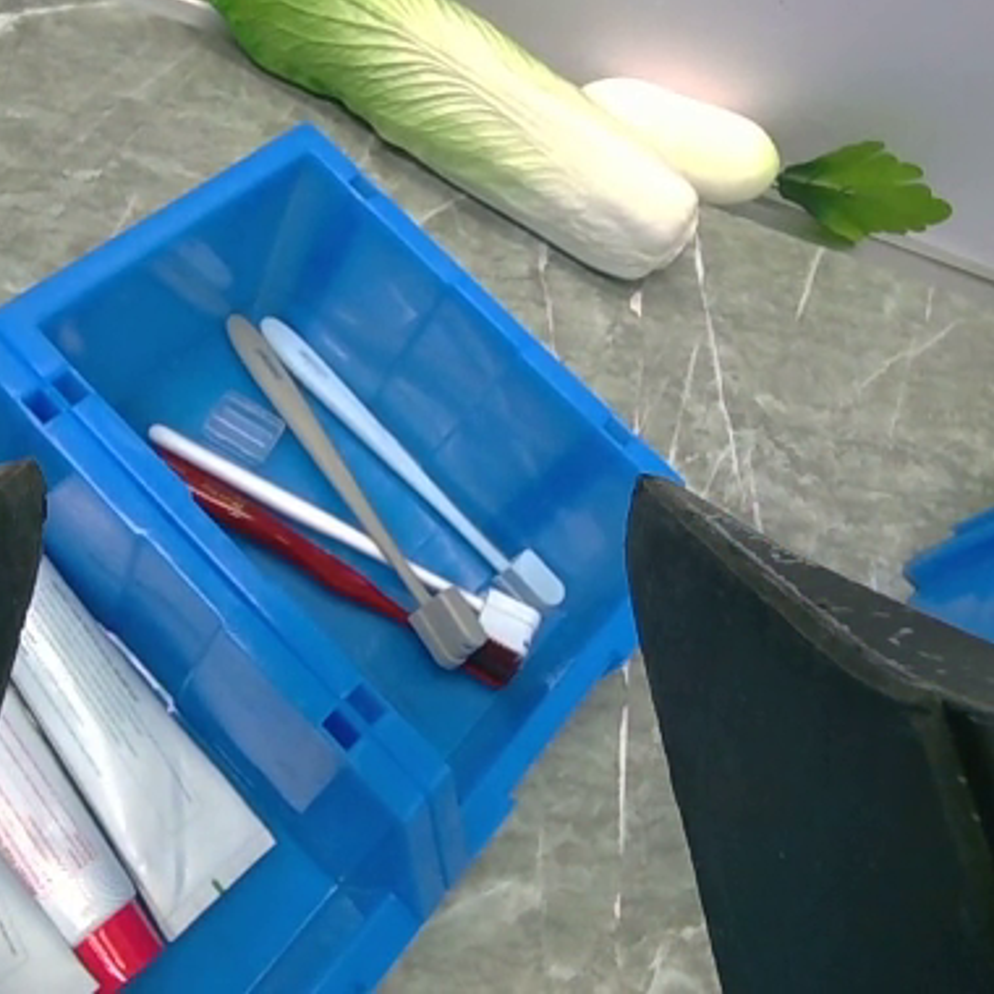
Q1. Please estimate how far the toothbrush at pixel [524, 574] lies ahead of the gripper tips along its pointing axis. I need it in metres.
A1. 0.133 m.

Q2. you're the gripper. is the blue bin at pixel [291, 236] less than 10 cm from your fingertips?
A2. No.

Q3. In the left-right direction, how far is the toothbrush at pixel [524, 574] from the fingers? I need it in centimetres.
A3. 6.9 cm to the right.

